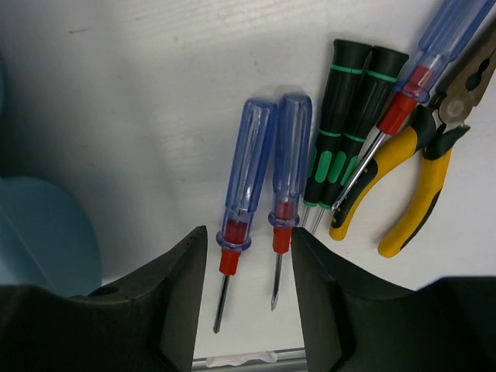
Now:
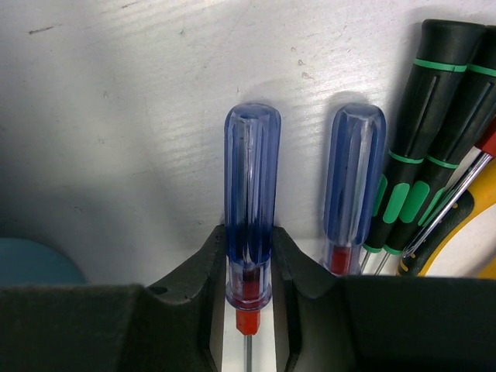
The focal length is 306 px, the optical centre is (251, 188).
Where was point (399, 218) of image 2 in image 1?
[327, 179]
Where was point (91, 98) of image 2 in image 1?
[108, 80]
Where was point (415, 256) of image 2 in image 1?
[340, 210]
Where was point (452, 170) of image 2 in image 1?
[361, 143]
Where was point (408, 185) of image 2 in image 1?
[330, 153]
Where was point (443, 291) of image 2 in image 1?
on the gripper
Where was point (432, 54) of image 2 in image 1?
[340, 61]
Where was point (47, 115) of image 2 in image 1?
[76, 90]
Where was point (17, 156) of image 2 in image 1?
[50, 121]
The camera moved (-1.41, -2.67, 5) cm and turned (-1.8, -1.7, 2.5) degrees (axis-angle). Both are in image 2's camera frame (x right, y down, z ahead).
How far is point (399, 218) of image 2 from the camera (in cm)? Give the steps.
In image 1: (327, 179)
Lens distortion: small
Without the rotation = (327, 179) rotated by (1.8, 1.7, -2.5) degrees = (336, 166)
Parallax in x = 336 - 399 = -63 px
Pixels from centre = 336 - 251 = 85 px
Depth = (focal length * move right - pixels from centre * move ahead) / parallax = (306 * (-1.41) - 85 * 5) / (-63) = (-431.46 - 425) / (-63) = -856.46 / (-63) = 13.6 cm
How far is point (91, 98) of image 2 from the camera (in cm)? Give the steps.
In image 1: (108, 80)
Lens distortion: small
Without the rotation = (108, 80) rotated by (1.8, 1.7, -2.5) degrees = (113, 77)
Parallax in x = 113 - 91 = 22 px
Pixels from centre = 113 - 251 = -138 px
Depth = (focal length * move right - pixels from centre * move ahead) / parallax = (306 * (-1.41) - (-138) * 5) / 22 = (-431.46 - (-690)) / 22 = 258.54 / 22 = 11.8 cm
